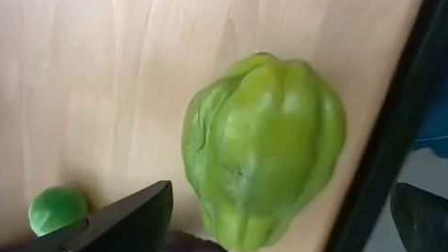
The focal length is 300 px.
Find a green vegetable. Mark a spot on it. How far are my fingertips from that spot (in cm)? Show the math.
Where the fingertips would meet: pixel (272, 195), depth ≈ 11.0 cm
Green vegetable: pixel (263, 139), depth ≈ 12.1 cm
Ahead = object depth - fingertip depth = 12.1 - 11.0 = 1.1 cm
Right of the fingertips ≈ -0.3 cm
Down from the fingertips ≈ -2.1 cm
Distance = √(ahead² + right² + down²) = √(1.1² + (-0.3)² + (-2.1)²) = 2.4 cm
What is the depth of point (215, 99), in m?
0.13
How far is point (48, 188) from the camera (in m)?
0.17
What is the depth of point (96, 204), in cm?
18.2
